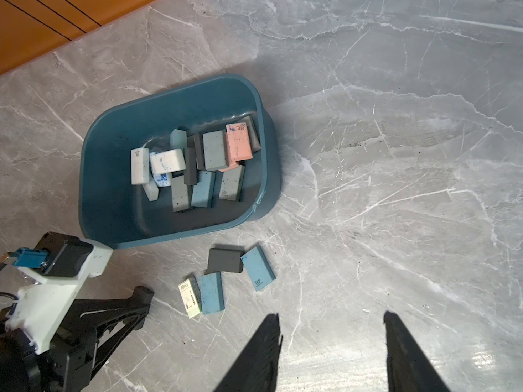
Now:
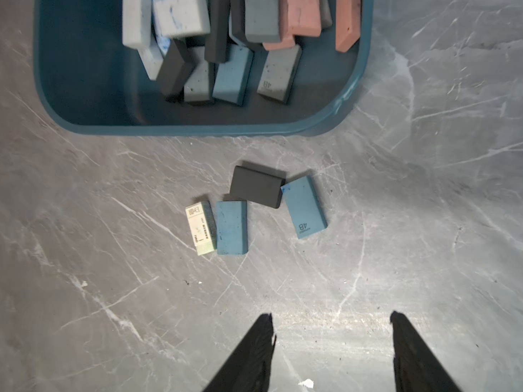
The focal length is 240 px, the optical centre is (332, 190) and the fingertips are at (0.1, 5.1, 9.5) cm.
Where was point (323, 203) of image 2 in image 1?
[271, 262]
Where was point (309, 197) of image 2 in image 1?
[260, 260]
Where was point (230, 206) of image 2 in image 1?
[209, 277]
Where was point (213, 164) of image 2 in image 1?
[195, 250]
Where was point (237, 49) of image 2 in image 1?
[204, 173]
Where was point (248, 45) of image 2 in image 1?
[210, 171]
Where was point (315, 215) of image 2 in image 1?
[265, 272]
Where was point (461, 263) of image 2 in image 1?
[365, 286]
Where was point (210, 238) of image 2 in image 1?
[197, 303]
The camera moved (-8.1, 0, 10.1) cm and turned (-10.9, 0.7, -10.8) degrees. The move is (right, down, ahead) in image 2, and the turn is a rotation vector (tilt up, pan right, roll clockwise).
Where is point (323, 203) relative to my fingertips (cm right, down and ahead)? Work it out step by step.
Match in image 1: (271, 262)
Lens distortion: small
With the camera's turn undone = (271, 262) rotated by (10.9, -0.7, 10.8) degrees = (262, 202)
Shift in x = 262 − 323 = -61 px
Pixels from centre = 262 − 332 = -70 px
Depth = (focal length × move right − pixels from centre × move ahead) / shift = (240 × (-8.1) − (-70) × 10.1) / (-61) = (-1944 − (-707)) / (-61) = -1237 / (-61) = 20.3 cm
Right of the camera = (x − centre x) × depth / focal length = (323 − 332) × 20.3 / 240 = -0.8 cm
Down from the camera = (y − centre y) × depth / focal length = (203 − 190) × 20.3 / 240 = 1.1 cm
Offset = (right, down, depth) − fingertips = (-0.8, 1.1, 20.3) − (0.1, 5.1, 9.5) = (-0.9, -4.0, 10.8) cm
Between the fingers? no
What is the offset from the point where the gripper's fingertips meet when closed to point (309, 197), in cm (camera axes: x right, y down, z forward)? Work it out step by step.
Match in image 1: (260, 260)
Lens distortion: small
With the camera's turn undone = (260, 260) rotated by (10.9, -0.7, 10.8) degrees = (252, 199)
Shift in x = 252 − 309 = -57 px
Pixels from centre = 252 − 332 = -80 px
Depth = (focal length × move right − pixels from centre × move ahead) / shift = (240 × (-8.1) − (-80) × 10.1) / (-57) = (-1944 − (-808)) / (-57) = -1136 / (-57) = 19.9 cm
Right of the camera = (x − centre x) × depth / focal length = (309 − 332) × 19.9 / 240 = -1.9 cm
Down from the camera = (y − centre y) × depth / focal length = (197 − 190) × 19.9 / 240 = 0.6 cm
Offset = (right, down, depth) − fingertips = (-1.9, 0.6, 19.9) − (0.1, 5.1, 9.5) = (-2.0, -4.5, 10.4) cm
Between the fingers? no
